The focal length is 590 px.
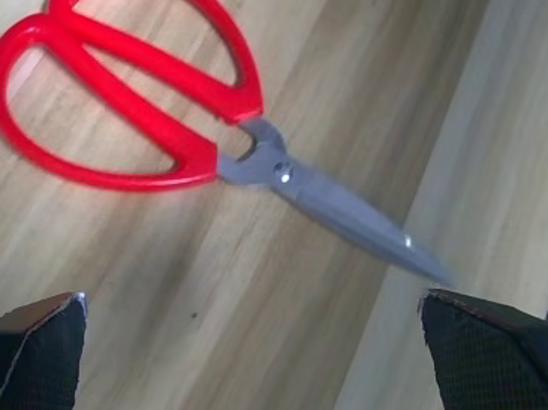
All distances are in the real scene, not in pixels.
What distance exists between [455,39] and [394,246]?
0.302ft

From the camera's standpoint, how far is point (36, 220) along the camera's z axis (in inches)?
7.05

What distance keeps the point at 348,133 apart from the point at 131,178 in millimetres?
78

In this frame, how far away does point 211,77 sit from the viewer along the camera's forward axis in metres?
0.21

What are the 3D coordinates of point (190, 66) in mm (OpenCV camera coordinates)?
(-29, -47, 207)

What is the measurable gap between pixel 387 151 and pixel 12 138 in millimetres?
126

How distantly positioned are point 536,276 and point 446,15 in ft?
0.35

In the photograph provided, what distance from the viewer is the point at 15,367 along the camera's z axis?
6.8cm

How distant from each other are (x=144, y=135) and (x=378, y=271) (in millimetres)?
90

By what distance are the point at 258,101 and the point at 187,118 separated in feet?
0.08

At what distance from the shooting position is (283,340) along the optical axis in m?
0.18

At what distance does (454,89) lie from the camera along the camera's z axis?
23.3 cm

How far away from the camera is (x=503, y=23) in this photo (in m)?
0.25

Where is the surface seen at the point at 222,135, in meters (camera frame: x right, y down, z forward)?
(-0.018, -0.024, 0.205)

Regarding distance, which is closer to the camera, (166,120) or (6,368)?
(6,368)

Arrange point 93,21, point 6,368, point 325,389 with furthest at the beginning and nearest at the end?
point 93,21, point 325,389, point 6,368

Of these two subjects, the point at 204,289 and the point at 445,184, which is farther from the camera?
the point at 445,184

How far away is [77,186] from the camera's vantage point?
0.19m

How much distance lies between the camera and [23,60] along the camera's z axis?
0.20 metres

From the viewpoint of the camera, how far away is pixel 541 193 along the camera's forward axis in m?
0.22

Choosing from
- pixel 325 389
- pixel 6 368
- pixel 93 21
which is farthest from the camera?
pixel 93 21

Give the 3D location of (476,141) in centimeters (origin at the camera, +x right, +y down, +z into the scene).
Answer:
(7.2, -2.2, 22.6)

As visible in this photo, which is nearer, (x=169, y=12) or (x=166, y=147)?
(x=166, y=147)
